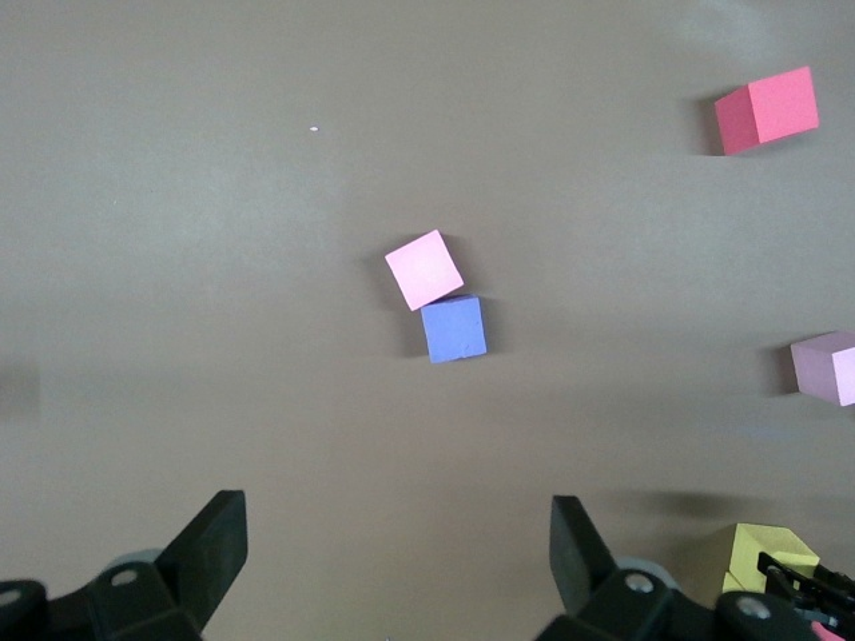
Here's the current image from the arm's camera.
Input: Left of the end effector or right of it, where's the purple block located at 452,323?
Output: right
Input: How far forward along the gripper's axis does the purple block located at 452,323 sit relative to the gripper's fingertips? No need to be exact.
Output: 37 centimetres
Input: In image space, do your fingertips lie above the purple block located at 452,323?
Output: no
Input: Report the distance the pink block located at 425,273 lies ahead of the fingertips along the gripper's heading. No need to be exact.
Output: 36 centimetres
